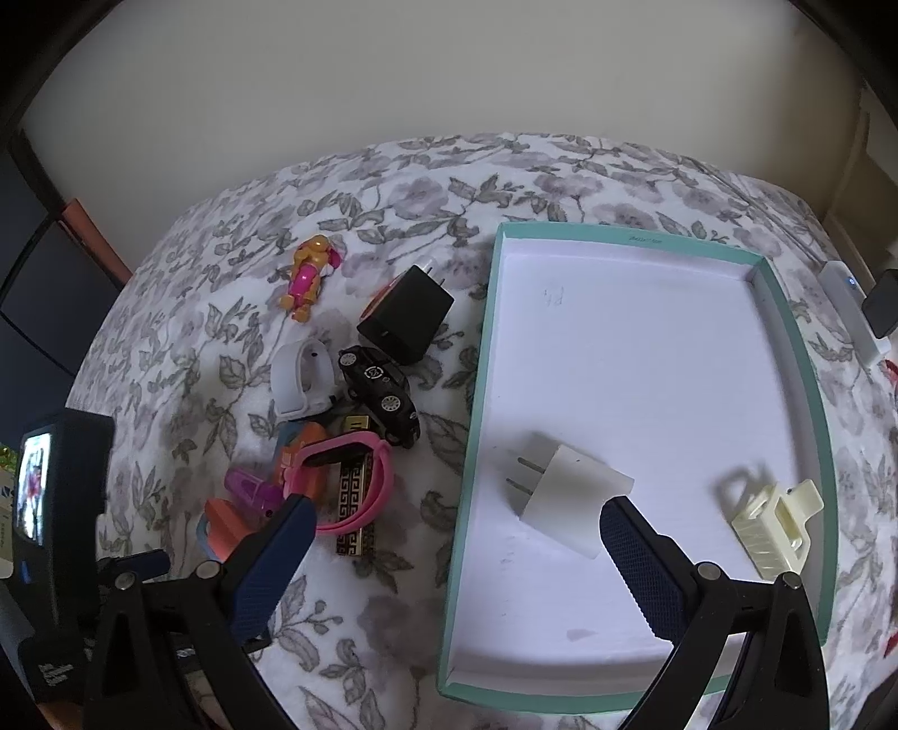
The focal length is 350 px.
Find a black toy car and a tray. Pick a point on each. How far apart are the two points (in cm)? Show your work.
Black toy car: at (375, 381), depth ~ 18.9 cm
Tray: at (653, 353), depth ~ 19.5 cm
Offset in the image plane ~ 17.2 cm
Depth offset = 19.5 - 18.9 = 0.6 cm
Distance = sqrt(offset in the image plane**2 + depth offset**2) = sqrt(17.2**2 + 0.6**2) = 17.2 cm
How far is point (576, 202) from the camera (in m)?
0.274
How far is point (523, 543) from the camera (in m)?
0.163
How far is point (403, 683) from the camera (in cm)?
13.8
